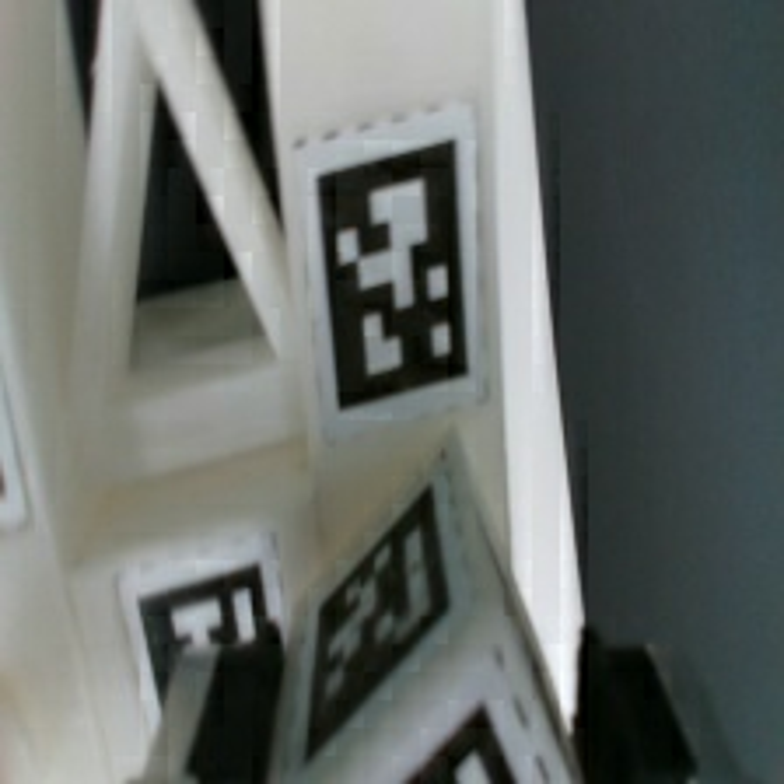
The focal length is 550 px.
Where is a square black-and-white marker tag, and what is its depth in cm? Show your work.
Pixel: (390, 208)
Opposite edges: (308, 276), (472, 263)
Size in pixels = √((472 - 308)² + (276 - 263)²) = 165 px
Physical size ≈ 2.4 cm
Distance = focal length · physical size / size in pixels = 550 · 2.4 / 165 = 8.0 cm
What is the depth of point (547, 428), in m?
0.163
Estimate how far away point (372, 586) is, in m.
0.074
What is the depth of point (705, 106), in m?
0.176
